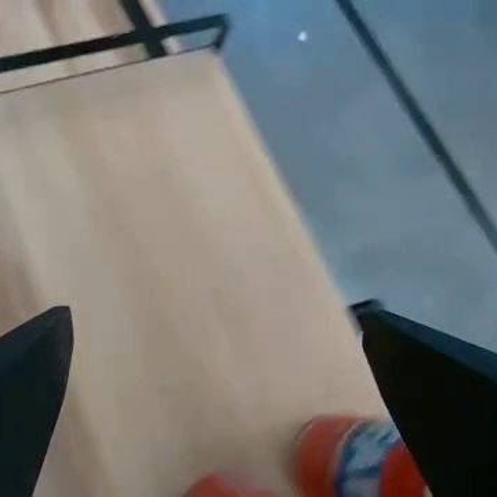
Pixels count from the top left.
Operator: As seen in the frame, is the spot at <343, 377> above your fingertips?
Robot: No.
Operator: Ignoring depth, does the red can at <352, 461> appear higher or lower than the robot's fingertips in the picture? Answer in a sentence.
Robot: The red can at <352, 461> is lower in the picture.
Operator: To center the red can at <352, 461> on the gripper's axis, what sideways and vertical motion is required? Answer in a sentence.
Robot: To line the gripper up with the red can at <352, 461> in its own frame, it should move 0.075 m to the right and 0.130 m down.
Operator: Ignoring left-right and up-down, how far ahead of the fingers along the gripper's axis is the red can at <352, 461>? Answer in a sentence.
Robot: Moving straight along its axis, the tool tip reaches the level of the red can at <352, 461> after 0.083 m.
